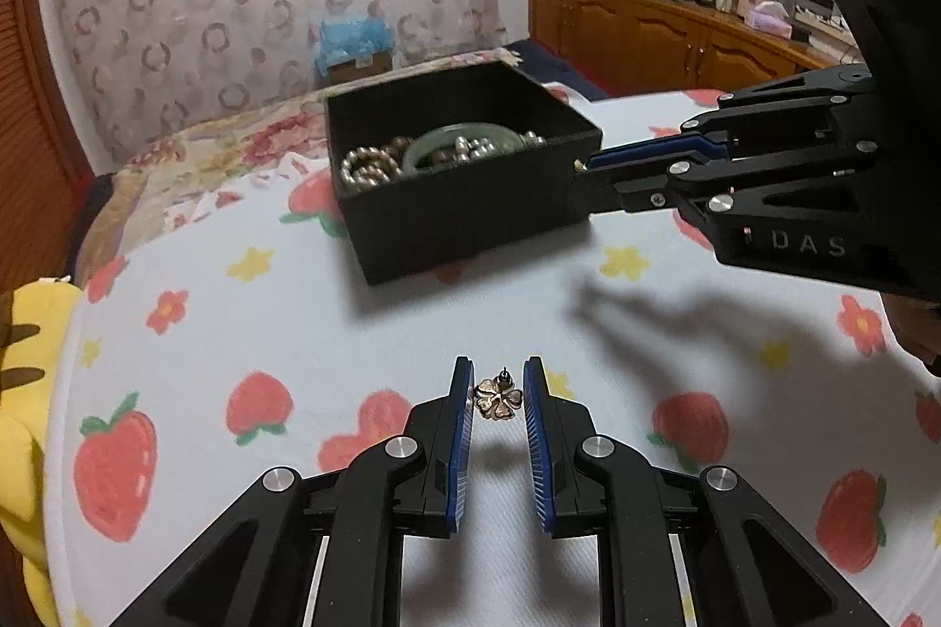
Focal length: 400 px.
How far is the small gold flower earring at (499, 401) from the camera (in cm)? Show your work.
Actual span ~ 1.5 cm
Edges: (485, 379), (511, 418)
Apparent span = sqrt((511 - 485)**2 + (418 - 379)**2) = 47 px
Distance = focal length * actual span / apparent span = 400 * 1.5 / 47 = 12.8 cm
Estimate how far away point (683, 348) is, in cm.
16.7
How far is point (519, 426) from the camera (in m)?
0.146
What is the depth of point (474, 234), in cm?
19.8
